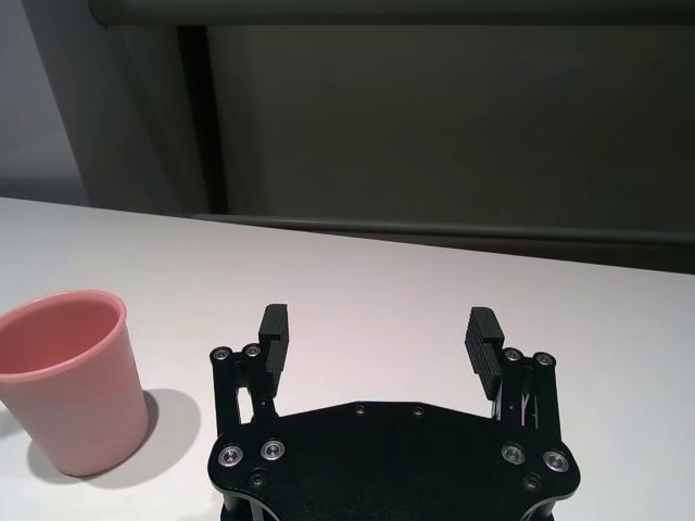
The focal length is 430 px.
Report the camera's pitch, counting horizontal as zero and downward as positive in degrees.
30°
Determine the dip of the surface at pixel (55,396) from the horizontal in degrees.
82°
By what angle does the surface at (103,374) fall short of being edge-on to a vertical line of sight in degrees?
6°
